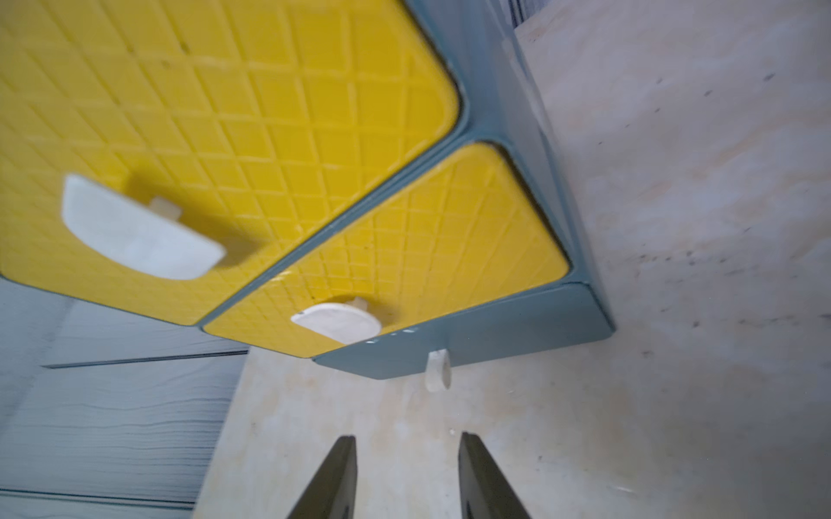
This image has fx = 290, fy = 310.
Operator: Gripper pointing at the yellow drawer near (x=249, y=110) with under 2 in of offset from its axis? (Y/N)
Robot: N
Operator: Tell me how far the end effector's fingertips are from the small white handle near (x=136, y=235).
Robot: 4 in from the fingertips.
